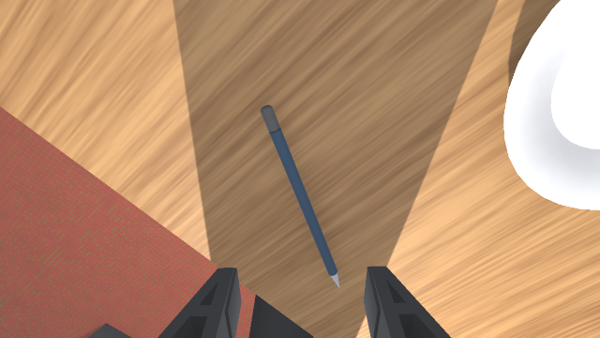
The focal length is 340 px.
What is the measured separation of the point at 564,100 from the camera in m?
0.18

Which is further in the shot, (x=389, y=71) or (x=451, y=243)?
(x=451, y=243)

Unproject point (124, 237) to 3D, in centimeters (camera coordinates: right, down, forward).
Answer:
(-59.4, 23.0, 116.3)

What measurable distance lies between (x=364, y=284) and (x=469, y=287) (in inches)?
3.11

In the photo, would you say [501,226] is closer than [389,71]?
No

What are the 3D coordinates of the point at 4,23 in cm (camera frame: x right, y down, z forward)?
(-15.0, -7.3, 17.5)

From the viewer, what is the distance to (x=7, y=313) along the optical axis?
1.35 m

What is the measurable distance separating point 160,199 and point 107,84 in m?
0.08

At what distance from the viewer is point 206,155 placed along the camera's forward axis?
0.21 metres

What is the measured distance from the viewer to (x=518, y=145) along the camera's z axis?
184 mm

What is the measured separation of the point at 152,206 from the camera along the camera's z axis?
227mm

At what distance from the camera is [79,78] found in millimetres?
187

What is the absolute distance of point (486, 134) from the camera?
0.20 metres

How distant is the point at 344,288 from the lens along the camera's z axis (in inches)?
10.29

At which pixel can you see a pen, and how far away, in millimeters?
(299, 189), 211 millimeters

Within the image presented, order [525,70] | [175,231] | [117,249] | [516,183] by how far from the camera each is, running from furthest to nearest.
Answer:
[117,249]
[175,231]
[516,183]
[525,70]

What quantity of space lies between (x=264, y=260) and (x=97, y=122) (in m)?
0.14

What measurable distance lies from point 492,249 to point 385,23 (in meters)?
0.17
